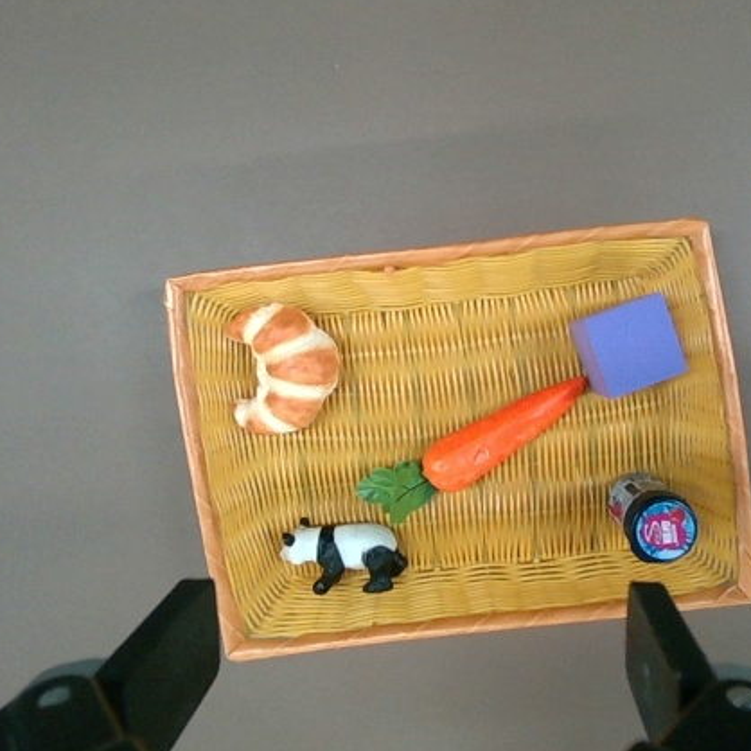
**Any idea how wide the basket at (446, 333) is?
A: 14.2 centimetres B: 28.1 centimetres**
B

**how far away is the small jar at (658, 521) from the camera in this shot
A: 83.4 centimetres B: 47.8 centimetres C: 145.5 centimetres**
B

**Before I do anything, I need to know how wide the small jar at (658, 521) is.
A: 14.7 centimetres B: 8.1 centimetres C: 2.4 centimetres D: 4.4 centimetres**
D

